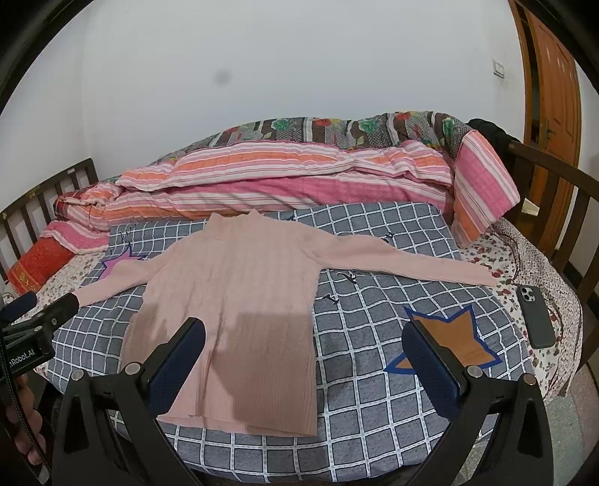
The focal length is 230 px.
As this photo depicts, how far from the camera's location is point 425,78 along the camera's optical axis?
0.537 m

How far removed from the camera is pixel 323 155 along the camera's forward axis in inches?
23.47

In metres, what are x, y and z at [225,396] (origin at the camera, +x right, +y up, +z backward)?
(-0.098, -0.177, -0.236)

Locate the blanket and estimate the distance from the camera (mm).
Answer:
[374,337], 292 mm

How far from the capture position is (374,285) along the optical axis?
0.385 m

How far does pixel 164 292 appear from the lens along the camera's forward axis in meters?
0.393

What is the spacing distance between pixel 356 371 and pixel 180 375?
0.771 feet

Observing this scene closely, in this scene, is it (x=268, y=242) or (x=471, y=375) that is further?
(x=268, y=242)

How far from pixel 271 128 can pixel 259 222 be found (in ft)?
1.056

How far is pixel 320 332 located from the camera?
12.24 inches

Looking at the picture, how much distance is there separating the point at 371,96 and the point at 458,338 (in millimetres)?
724

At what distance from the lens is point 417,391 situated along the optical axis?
0.224 meters

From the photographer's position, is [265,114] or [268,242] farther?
[265,114]

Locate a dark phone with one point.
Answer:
(535, 318)

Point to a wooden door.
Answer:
(550, 112)

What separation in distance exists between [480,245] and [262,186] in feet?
1.957

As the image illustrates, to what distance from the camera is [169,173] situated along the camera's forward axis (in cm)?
60.8

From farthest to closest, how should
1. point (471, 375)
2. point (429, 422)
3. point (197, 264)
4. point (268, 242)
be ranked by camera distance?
point (268, 242)
point (197, 264)
point (429, 422)
point (471, 375)

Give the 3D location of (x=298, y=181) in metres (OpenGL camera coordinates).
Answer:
(-0.015, 0.187, -0.566)

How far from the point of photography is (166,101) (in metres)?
0.662
